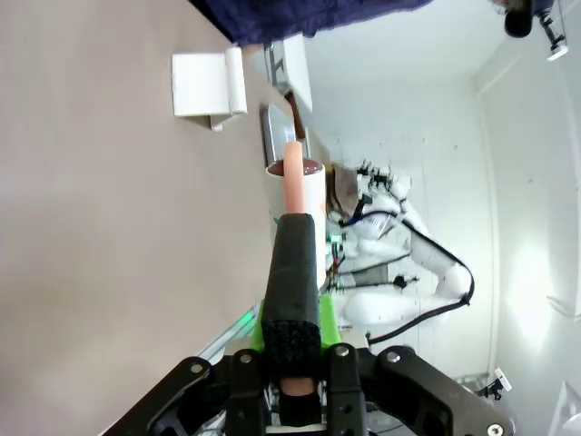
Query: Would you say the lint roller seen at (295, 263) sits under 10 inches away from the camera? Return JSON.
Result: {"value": true}
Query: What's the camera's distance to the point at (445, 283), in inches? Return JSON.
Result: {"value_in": 41.1}
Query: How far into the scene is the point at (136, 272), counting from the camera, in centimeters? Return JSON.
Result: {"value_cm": 34.8}
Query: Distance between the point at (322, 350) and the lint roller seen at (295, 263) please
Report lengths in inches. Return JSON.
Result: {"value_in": 1.4}
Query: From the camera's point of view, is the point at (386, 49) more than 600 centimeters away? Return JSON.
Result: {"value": false}
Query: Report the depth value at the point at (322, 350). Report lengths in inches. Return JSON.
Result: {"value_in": 4.3}
